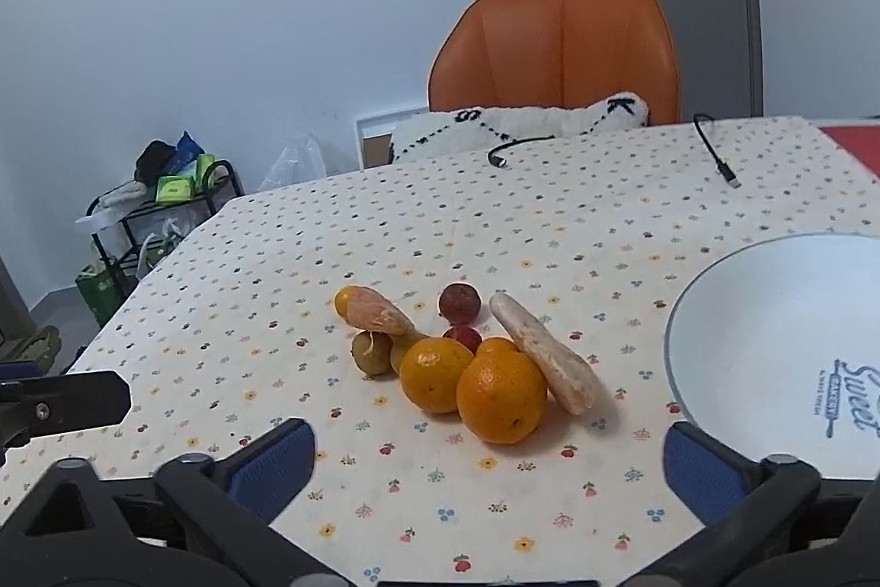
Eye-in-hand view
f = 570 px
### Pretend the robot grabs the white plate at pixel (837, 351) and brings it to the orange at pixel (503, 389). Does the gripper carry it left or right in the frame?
left

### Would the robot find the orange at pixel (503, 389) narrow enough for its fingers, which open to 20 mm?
no

